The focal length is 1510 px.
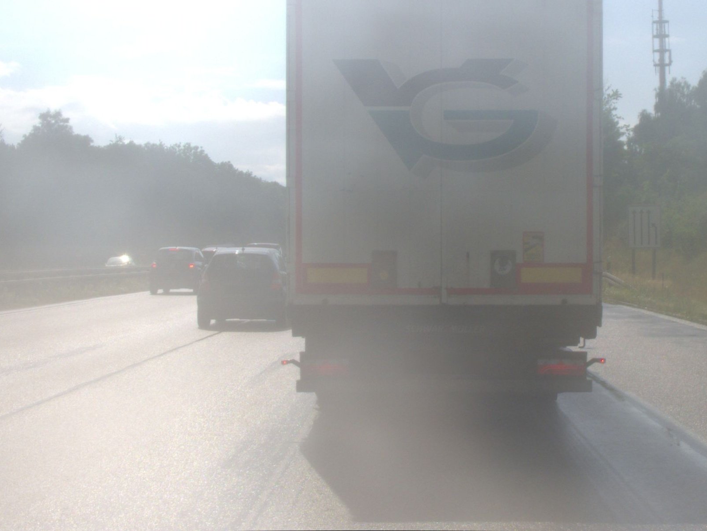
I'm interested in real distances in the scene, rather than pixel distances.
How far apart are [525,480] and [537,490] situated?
1.29 ft

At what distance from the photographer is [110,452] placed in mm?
11129

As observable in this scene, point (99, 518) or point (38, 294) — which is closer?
point (99, 518)

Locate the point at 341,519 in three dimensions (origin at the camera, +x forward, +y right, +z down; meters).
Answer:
(8.37, -0.07, 1.39)

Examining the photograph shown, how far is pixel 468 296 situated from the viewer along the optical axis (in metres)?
12.0

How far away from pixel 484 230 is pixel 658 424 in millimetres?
2450

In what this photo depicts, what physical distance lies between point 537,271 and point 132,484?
3.81 m

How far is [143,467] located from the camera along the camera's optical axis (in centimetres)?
1060

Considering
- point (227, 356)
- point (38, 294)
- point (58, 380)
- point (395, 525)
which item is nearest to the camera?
point (395, 525)

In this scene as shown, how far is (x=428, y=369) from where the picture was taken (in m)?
12.3

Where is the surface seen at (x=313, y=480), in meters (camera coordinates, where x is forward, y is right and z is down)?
(10.07, -0.26, 1.42)

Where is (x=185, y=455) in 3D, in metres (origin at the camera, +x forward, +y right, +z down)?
(10.84, -1.20, 1.35)

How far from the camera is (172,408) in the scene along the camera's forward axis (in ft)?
45.9

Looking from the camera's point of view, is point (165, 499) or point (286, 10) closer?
point (165, 499)

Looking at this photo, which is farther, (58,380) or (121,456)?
(58,380)

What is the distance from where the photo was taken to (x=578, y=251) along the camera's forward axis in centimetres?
1212

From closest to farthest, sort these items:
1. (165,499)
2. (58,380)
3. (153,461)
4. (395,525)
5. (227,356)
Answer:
(395,525) → (165,499) → (153,461) → (227,356) → (58,380)

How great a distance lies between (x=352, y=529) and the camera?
832cm

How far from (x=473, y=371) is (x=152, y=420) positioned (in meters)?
3.02

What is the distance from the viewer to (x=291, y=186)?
1199 cm

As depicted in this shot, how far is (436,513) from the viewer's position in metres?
8.63

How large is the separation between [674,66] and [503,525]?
4.92m

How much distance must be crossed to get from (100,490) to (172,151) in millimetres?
3320
